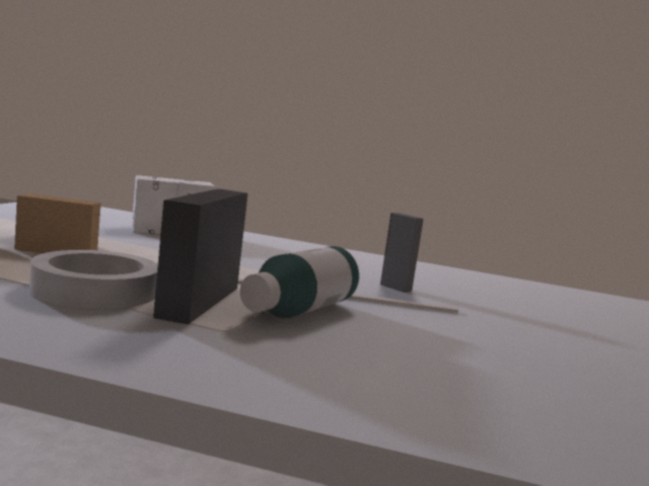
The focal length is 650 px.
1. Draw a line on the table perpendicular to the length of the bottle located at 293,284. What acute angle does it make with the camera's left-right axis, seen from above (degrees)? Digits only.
30
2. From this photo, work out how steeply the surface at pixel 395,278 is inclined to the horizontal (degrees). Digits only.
90
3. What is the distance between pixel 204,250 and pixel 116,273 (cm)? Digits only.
13
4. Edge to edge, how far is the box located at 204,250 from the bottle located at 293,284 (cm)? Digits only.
3
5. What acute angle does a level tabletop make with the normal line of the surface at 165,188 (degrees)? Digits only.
0
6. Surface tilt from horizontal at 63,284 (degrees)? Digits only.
90
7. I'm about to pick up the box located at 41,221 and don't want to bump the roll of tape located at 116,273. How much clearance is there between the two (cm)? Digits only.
7
